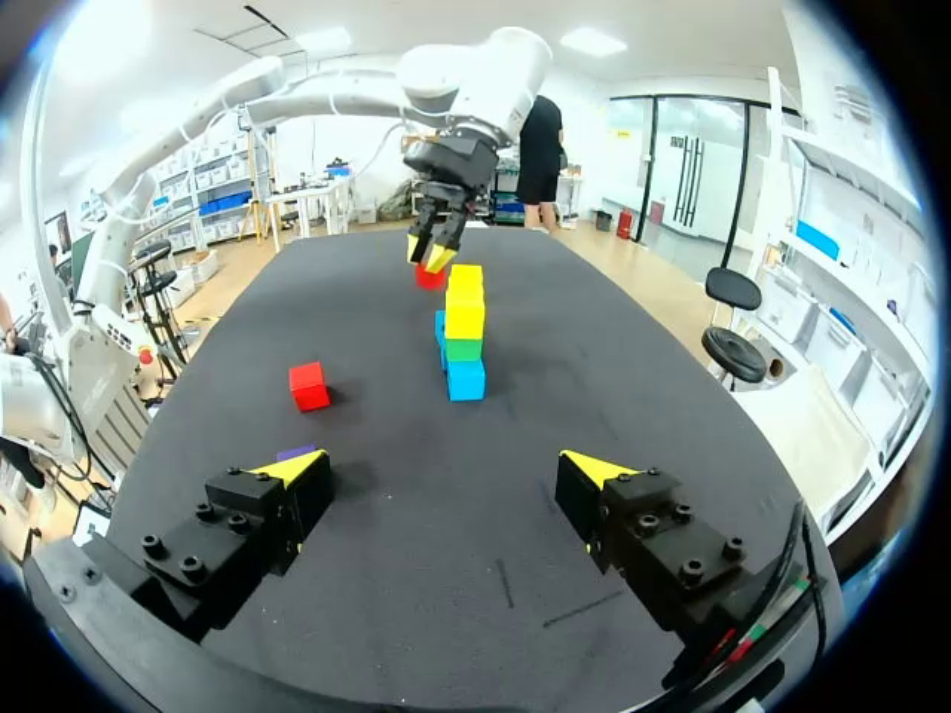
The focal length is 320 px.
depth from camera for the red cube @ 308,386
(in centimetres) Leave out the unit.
24.6
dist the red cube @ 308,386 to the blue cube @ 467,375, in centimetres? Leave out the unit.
13.8
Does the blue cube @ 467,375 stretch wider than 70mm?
No.
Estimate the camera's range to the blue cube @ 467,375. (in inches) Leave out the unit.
10.6
